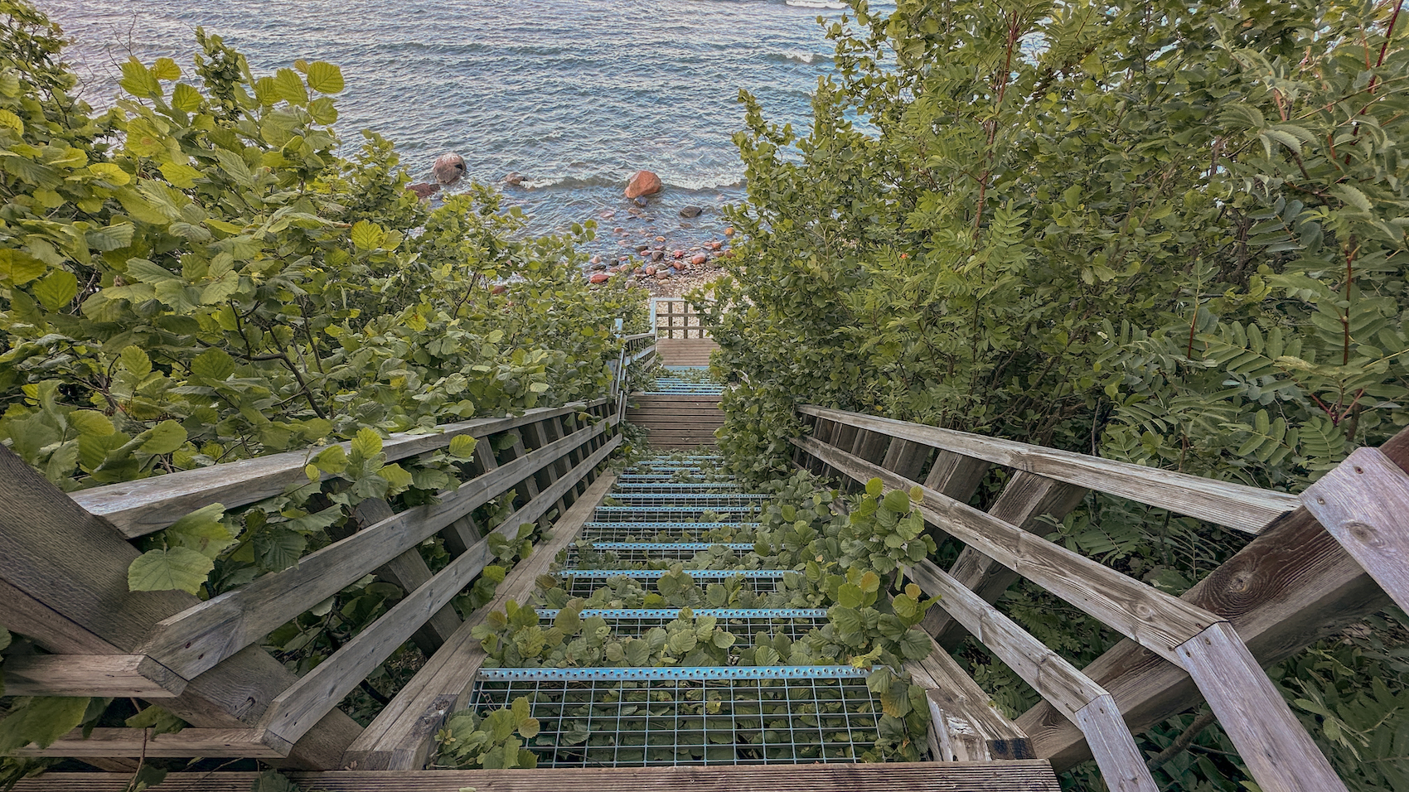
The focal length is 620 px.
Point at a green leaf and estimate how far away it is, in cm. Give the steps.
Location: (169, 571)
Edge pixels: (127, 575), (215, 565)
Size in pixels = √((215 − 127)² + (575 − 565)²) = 89 px
Actual size ≈ 10.7 cm
Depth = focal length × actual size / size in pixels = 620 × 10.7 / 89 = 74.5 cm
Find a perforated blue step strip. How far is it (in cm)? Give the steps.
Location: (674, 673)
Edge pixels: (479, 673), (869, 671)
Size in pixels = √((869 − 479)² + (673 − 671)²) = 390 px
Actual size ≈ 85.0 cm
Depth = focal length × actual size / size in pixels = 620 × 85.0 / 390 = 135.1 cm
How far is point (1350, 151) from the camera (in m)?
0.907
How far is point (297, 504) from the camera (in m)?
0.961
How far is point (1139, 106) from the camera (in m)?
1.263
